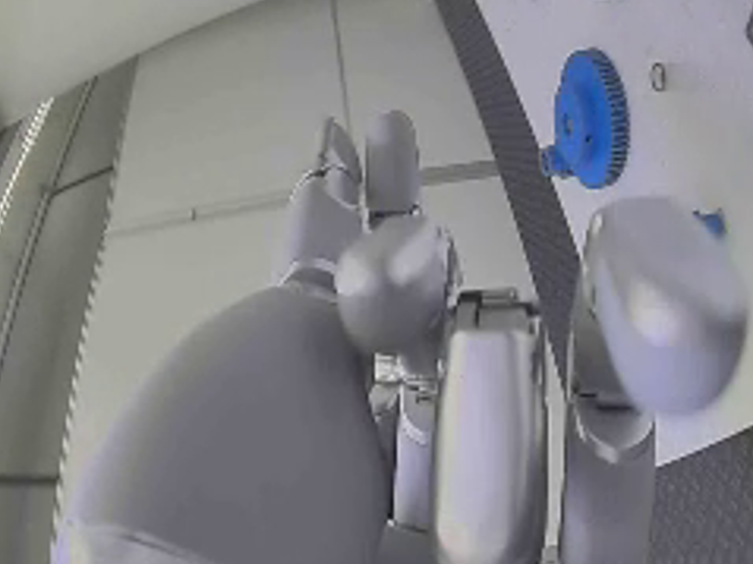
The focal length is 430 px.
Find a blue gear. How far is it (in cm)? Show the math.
Pixel: (590, 143)
Edges: (579, 178), (607, 58)
Size in the image = √((607 − 579)² + (178 − 58)²) = 123 px
Physical size ≈ 5.3 cm
Depth = focal length × physical size ÷ size in the image = 430 × 5.3 ÷ 123 = 18.5 cm
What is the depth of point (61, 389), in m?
1.31
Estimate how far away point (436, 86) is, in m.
1.15
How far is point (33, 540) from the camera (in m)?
1.15
